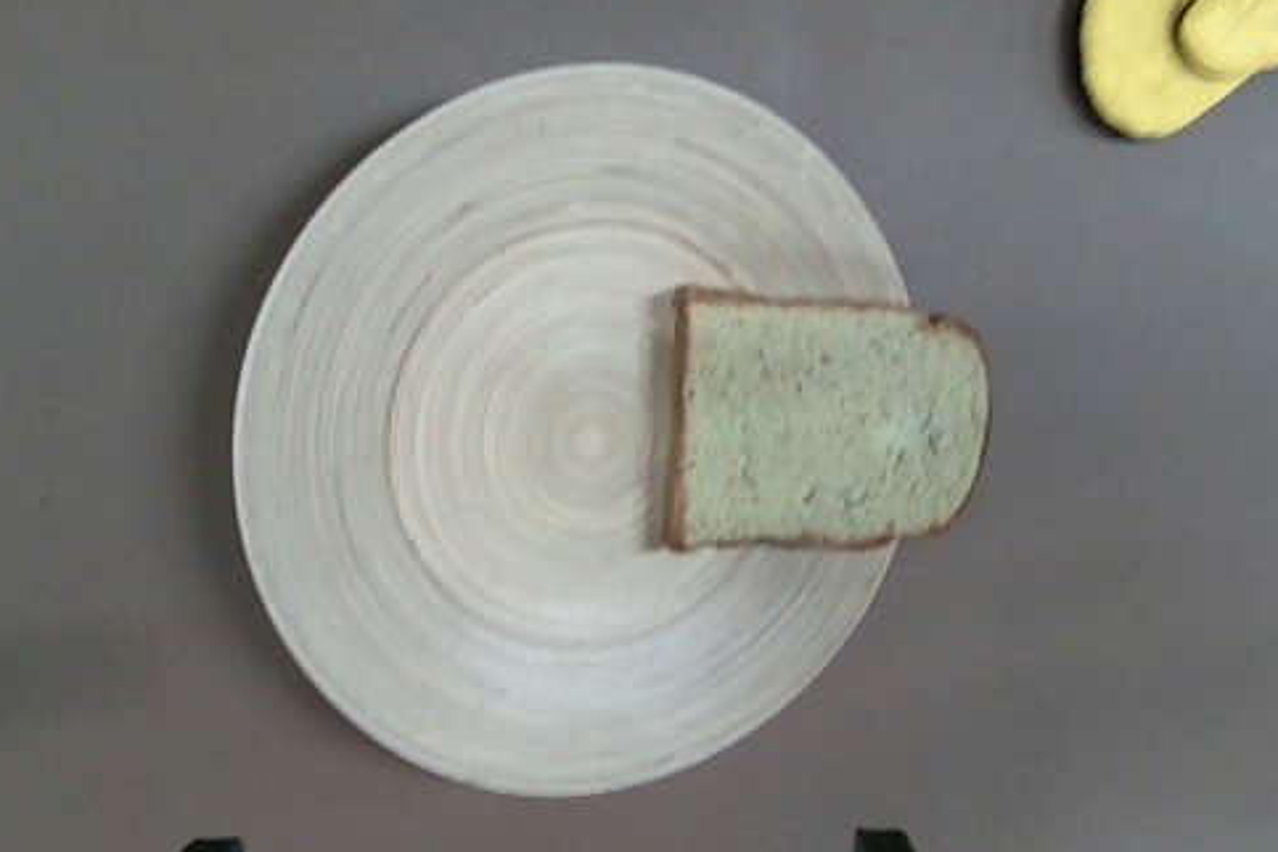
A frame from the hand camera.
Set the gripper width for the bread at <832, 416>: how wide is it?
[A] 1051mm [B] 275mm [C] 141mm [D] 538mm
C
